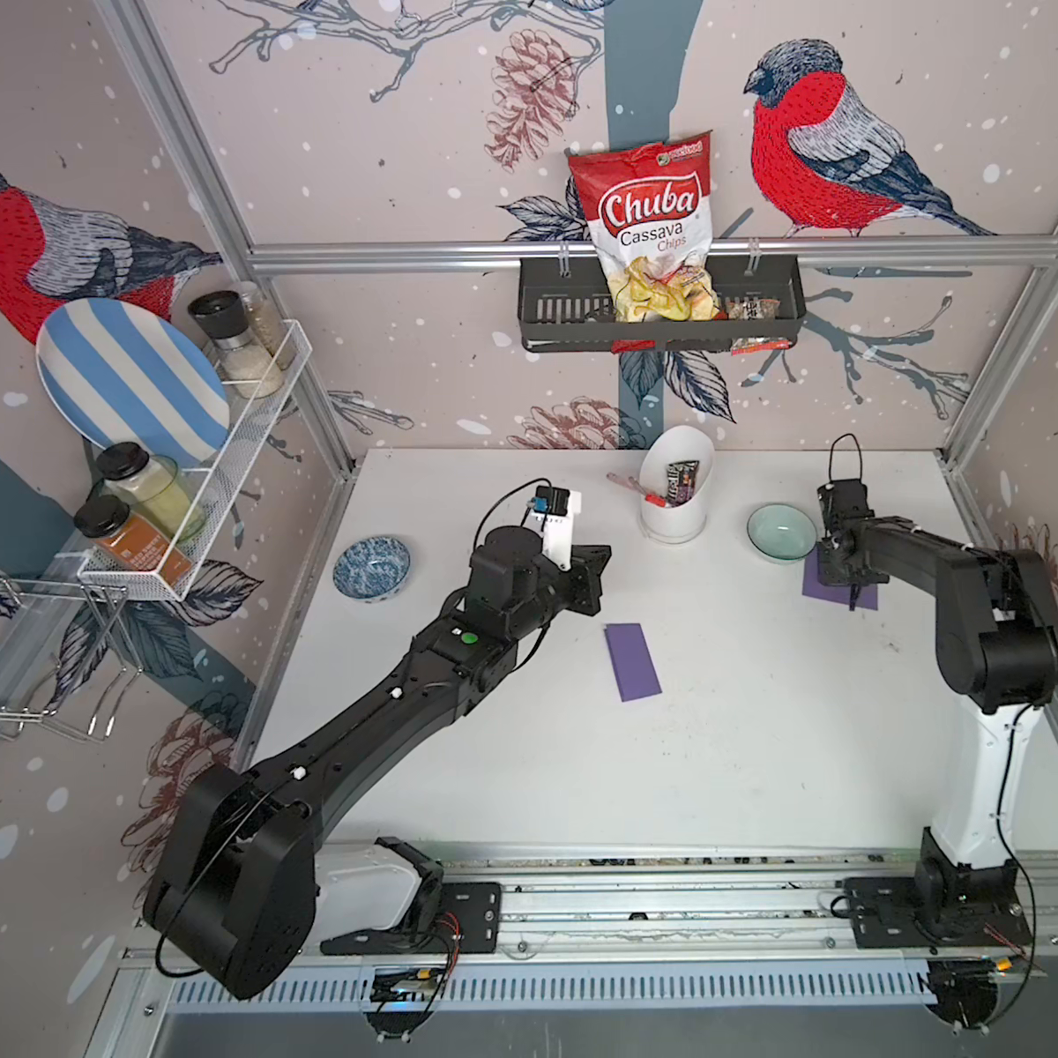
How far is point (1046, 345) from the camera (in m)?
1.022
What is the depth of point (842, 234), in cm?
97.3
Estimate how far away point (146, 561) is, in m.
0.637
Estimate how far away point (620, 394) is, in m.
1.196
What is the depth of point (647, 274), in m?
0.864
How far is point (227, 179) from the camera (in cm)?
87.7
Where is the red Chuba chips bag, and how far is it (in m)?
(649, 208), 0.815 m
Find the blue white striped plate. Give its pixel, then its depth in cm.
(151, 388), 74.6 cm
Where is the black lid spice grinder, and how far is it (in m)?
(220, 316), 0.796 m
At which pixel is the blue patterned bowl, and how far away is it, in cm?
(374, 569), 106.6 cm
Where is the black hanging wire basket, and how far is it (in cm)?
(564, 302), 96.1 cm
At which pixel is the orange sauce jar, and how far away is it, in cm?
(135, 542), 62.5 cm
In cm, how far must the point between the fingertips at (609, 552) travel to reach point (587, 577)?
11.1
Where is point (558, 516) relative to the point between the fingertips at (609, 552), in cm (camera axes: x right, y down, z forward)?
-5.5, -4.7, -10.4
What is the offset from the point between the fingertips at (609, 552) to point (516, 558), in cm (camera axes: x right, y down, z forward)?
-8.7, -0.8, -20.1
